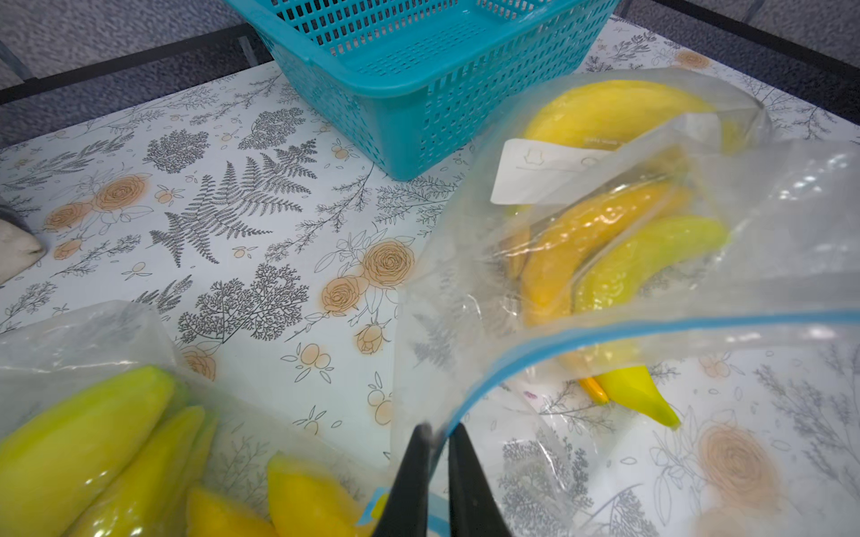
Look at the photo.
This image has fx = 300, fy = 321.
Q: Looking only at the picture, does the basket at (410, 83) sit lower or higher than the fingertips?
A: Higher
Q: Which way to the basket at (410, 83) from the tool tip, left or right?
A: Left
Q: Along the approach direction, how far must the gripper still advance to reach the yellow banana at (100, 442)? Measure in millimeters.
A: 8 millimeters
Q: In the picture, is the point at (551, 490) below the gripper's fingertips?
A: Yes
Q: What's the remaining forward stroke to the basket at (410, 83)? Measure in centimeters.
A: 13.0 centimeters
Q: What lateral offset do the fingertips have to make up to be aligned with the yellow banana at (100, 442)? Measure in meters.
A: Left by 0.122 meters
